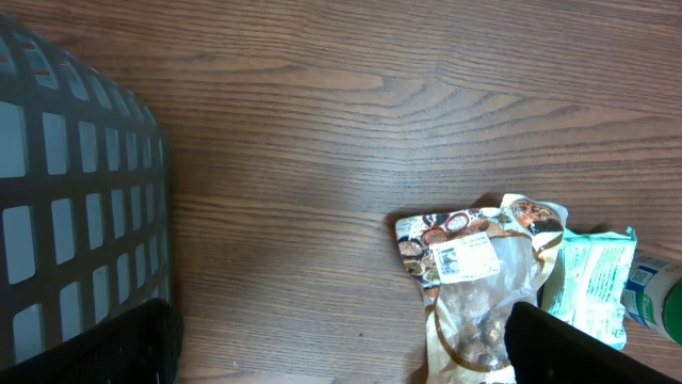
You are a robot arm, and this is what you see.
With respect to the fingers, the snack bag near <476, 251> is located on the right.
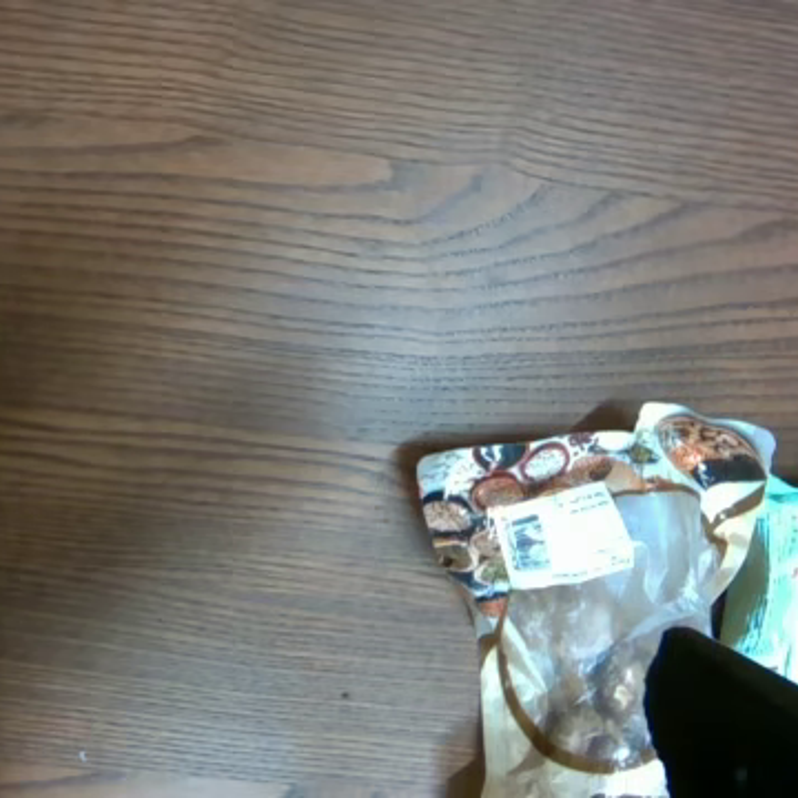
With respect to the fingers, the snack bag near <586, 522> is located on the right.
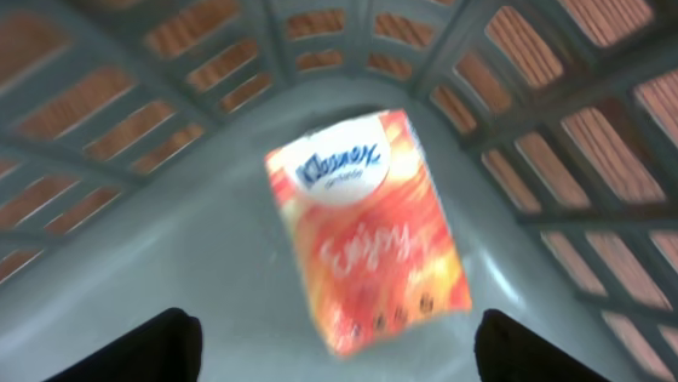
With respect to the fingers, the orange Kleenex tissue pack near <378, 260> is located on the right.
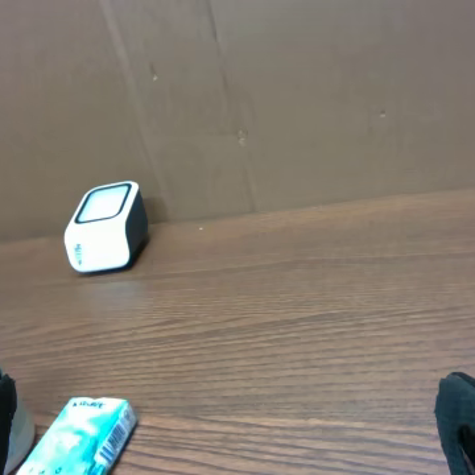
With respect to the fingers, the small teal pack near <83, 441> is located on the left.
